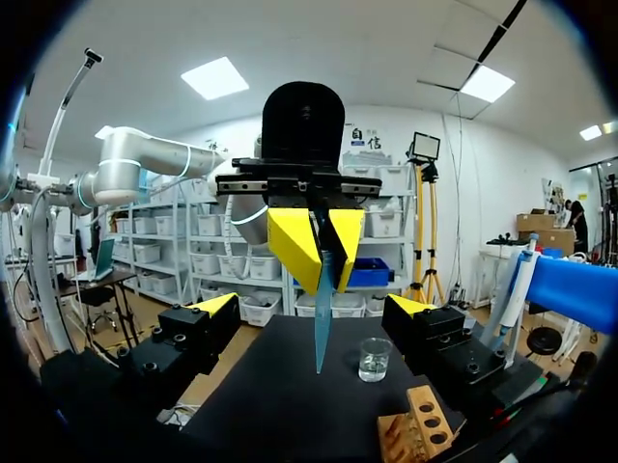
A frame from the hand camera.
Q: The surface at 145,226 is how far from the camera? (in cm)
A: 218 cm
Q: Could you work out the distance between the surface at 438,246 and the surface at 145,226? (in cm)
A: 393 cm
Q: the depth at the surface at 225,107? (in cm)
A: 220 cm
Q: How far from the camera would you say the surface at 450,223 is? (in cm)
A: 211 cm
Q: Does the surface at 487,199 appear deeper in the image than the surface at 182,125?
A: no
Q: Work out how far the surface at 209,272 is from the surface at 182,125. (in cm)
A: 232 cm
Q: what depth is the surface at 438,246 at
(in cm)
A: 212 cm
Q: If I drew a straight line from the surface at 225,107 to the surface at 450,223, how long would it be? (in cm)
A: 325 cm
